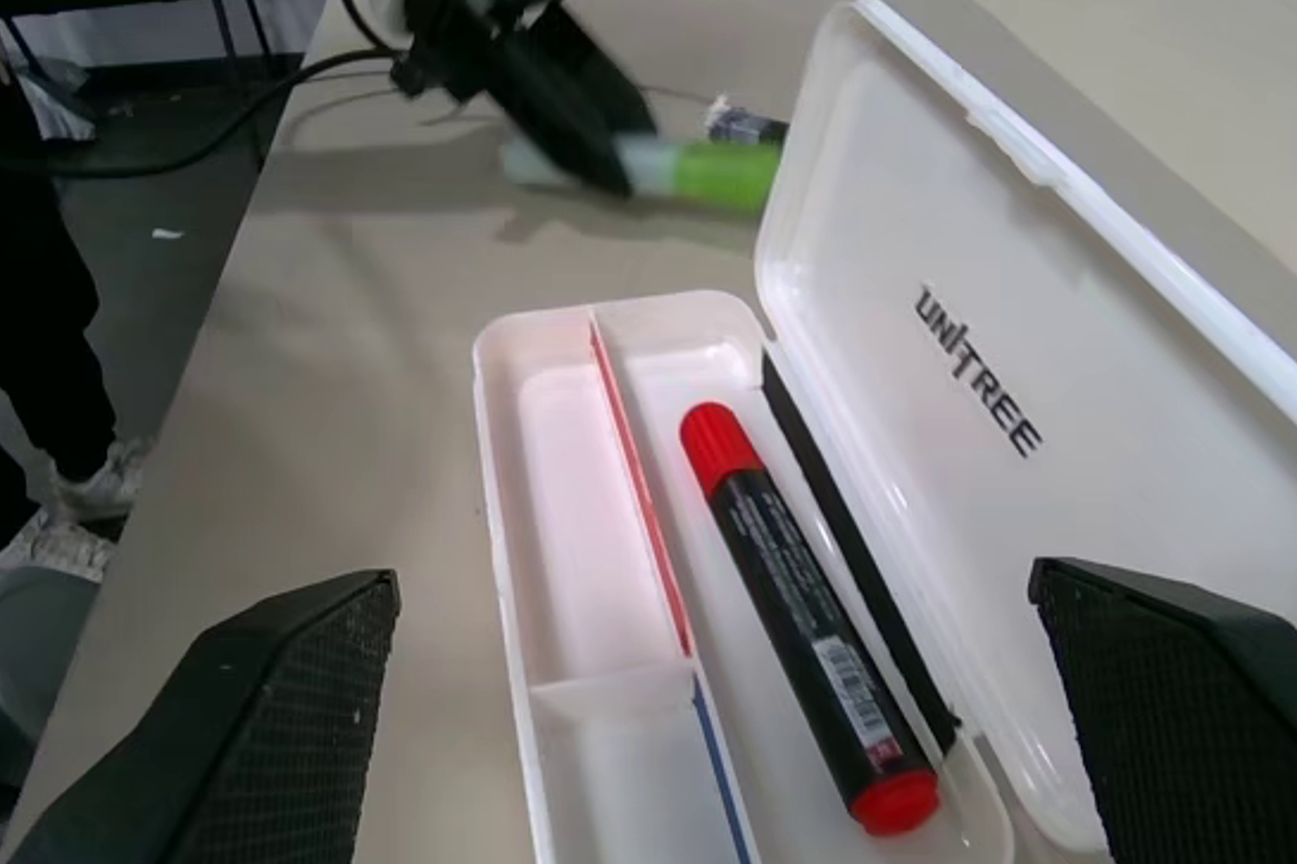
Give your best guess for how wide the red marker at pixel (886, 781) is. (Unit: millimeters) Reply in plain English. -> That'd be about 16mm.
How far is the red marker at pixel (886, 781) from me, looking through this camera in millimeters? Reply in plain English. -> Roughly 158mm from the viewpoint.
